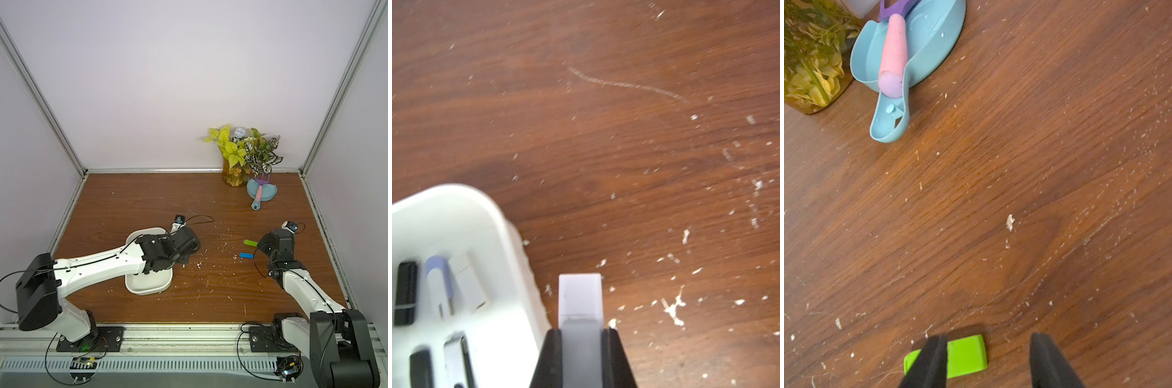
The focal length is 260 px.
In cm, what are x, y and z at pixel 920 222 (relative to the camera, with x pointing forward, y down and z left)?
(21.6, 2.3, 4.9)

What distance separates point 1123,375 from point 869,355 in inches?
6.85

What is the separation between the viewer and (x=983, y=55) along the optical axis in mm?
253

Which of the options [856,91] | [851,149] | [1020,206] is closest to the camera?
[1020,206]

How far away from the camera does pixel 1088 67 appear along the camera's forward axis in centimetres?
19.8

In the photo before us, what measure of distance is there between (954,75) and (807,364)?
0.283 meters

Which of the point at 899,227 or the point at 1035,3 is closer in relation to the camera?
the point at 899,227

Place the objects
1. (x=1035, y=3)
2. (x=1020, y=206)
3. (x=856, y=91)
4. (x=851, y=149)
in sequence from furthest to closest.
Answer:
(x=856, y=91) → (x=851, y=149) → (x=1035, y=3) → (x=1020, y=206)

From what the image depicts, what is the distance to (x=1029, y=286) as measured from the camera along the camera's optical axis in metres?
0.160

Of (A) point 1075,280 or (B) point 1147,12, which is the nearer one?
(A) point 1075,280

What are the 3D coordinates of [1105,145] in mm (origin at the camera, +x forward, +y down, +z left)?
(171, -29, -84)

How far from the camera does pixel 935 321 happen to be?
0.587 ft

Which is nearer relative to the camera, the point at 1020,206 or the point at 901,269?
the point at 1020,206

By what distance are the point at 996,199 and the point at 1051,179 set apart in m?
0.041

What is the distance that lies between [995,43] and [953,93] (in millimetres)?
59

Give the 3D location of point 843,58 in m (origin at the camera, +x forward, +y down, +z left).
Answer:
(0.336, -0.162, 0.173)

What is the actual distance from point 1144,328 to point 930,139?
0.686 feet

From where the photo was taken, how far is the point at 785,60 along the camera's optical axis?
0.302m

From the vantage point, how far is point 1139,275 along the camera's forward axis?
138 millimetres

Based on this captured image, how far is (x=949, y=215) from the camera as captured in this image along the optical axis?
0.206m

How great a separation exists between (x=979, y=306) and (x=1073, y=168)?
0.353 ft

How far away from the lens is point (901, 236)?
8.67 inches

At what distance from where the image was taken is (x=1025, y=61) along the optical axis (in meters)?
0.228
